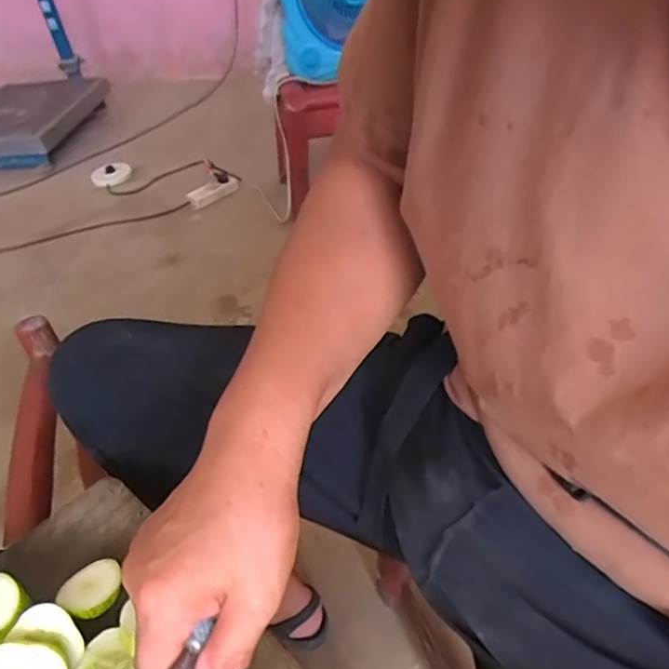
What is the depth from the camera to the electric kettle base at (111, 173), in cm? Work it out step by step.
Edge pixels: (90, 179), (132, 171)
Physical span across the line of sight ~ 12.8 cm
Span in pixels = sqrt((132 - 90)**2 + (179 - 171)**2) = 43 px
Focal length ~ 580 px
Depth = focal length * physical span / span in pixels = 580 * 12.8 / 43 = 172.7 cm
